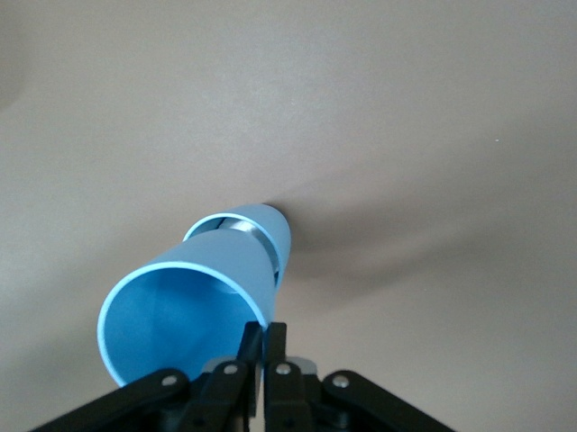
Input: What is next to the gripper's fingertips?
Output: The rim of a light blue cup.
Input: Based on this photo, what's the distance between the surface at (90, 121) and the grey-blue cup located at (271, 229)?
Output: Taking depth into account, the surface at (90, 121) and the grey-blue cup located at (271, 229) are 242 millimeters apart.
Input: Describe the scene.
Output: A black gripper reaches in from the bottom of the view, at the rim of a light blue, cup-like object with its open end facing the camera. Another light blue, rimmed piece is right behind it, with a shiny silvery part between them. The background is a plain greyish surface with soft shadows.
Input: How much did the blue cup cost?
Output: Can't tell from the photo.
Input: Which has the lower depth value, the surface at (544, 266) or the grey-blue cup located at (271, 229)?
Output: Between the surface at (544, 266) and the grey-blue cup located at (271, 229), the lens is nearest to the grey-blue cup located at (271, 229).
